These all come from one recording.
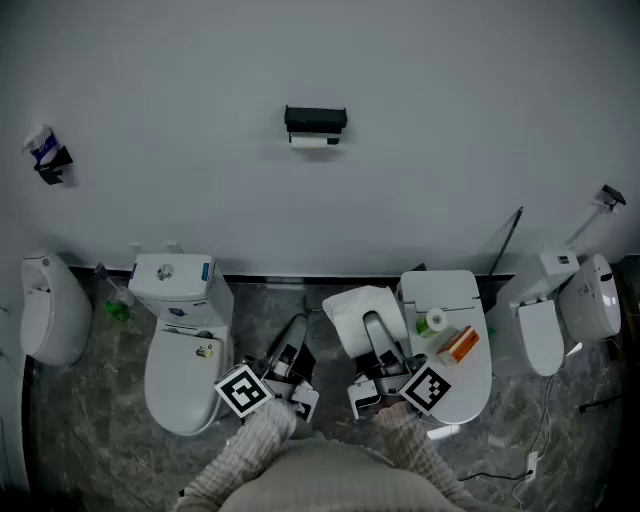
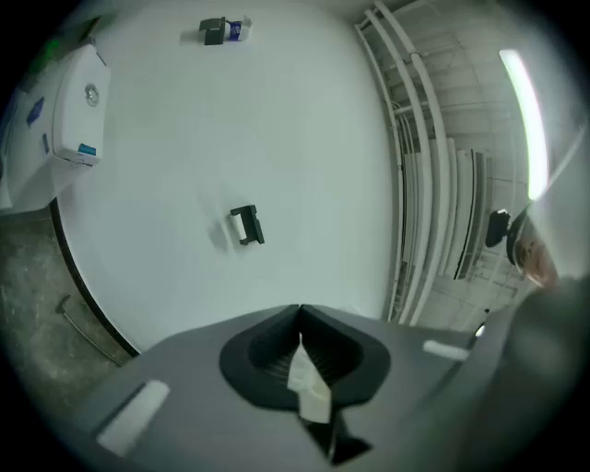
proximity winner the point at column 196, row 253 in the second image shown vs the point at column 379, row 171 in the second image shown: The point at column 196, row 253 in the second image shown
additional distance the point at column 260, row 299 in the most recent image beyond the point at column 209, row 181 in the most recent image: 19 centimeters
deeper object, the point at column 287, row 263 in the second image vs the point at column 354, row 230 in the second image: The point at column 354, row 230 in the second image
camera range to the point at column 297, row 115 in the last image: 63 centimeters
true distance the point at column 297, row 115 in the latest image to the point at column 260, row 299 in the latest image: 103 centimeters
